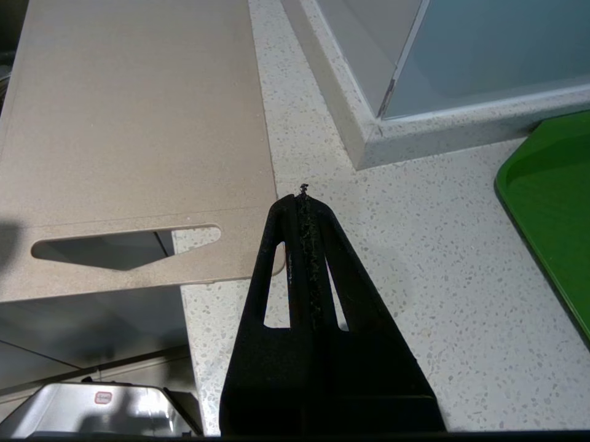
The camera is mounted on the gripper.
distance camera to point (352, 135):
34.9 centimeters
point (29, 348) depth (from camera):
71.6 centimeters
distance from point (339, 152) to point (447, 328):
17.4 centimeters
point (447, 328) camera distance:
30.6 centimeters
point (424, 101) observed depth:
32.7 centimeters
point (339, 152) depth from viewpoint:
37.0 centimeters
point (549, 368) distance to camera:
30.0 centimeters
